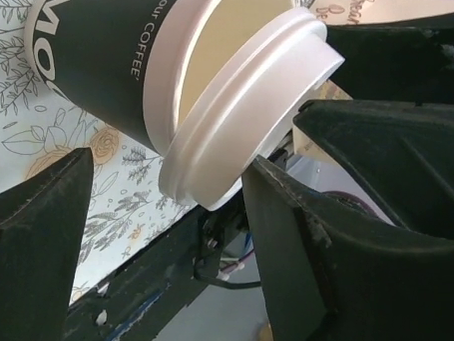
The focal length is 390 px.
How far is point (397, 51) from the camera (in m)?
0.18
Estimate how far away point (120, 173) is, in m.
0.28
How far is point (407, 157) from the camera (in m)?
0.14
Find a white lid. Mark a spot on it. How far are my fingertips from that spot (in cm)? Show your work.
Where the fingertips would meet: pixel (167, 160), depth ≈ 14.9 cm
White lid: pixel (239, 119), depth ≈ 11.7 cm
Forward = object depth − fingertip depth = 11.7 − 14.9 = -3.2 cm
Right of the fingertips ≈ 2.2 cm
Down from the fingertips ≈ -1.6 cm
Distance = √(forward² + right² + down²) = √((-3.2)² + 2.2² + (-1.6)²) = 4.2 cm
